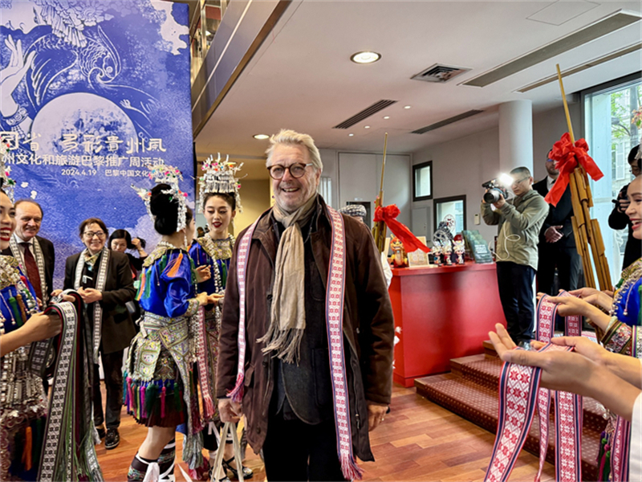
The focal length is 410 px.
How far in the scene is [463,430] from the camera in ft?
9.65

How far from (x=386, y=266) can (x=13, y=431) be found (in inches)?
95.7

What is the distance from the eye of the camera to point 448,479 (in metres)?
2.34

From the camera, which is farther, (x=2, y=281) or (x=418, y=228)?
(x=418, y=228)

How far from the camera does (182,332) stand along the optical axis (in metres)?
2.03

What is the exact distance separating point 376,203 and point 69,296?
2.38 metres

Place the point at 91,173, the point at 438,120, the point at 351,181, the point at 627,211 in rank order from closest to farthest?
the point at 627,211, the point at 91,173, the point at 438,120, the point at 351,181

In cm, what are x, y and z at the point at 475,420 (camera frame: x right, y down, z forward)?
(114, 132, 303)

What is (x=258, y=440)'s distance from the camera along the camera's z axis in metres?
1.35

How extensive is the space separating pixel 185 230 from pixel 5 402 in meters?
1.02

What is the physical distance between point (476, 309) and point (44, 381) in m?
3.69

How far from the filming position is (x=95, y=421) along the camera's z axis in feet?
9.91

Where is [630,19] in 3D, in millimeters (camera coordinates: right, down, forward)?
(2629, -1879, 3496)

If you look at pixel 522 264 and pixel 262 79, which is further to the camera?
pixel 262 79

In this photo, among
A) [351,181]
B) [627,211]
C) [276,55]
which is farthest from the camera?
[351,181]

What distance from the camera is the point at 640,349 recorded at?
1094mm

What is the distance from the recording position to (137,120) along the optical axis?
3369 mm

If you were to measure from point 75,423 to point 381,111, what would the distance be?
5.40 m

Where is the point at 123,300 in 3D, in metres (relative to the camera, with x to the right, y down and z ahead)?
(-1.34, 0.40, 2.79)

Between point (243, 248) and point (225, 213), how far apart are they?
101cm

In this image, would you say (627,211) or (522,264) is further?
(522,264)

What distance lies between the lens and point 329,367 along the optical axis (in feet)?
4.50

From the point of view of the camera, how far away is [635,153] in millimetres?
1336
